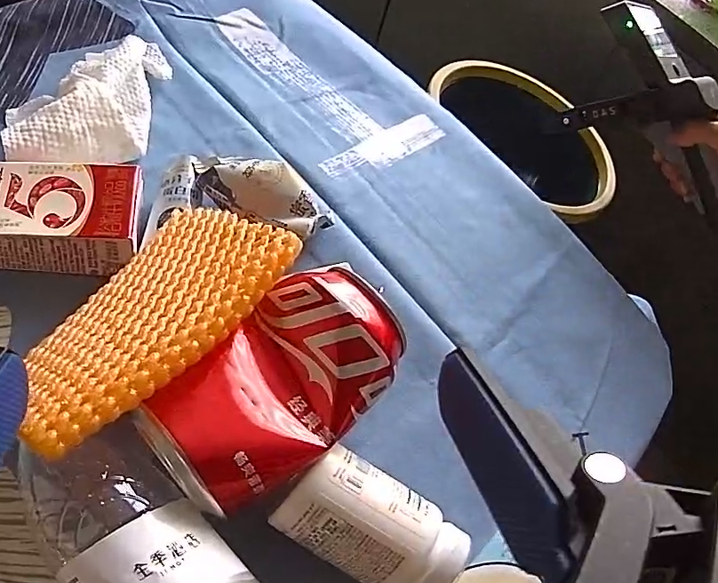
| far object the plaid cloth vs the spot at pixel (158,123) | plaid cloth not visible |
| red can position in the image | (289,381) |
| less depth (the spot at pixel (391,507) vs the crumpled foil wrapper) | spot at pixel (391,507) |
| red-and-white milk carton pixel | (42,218) |
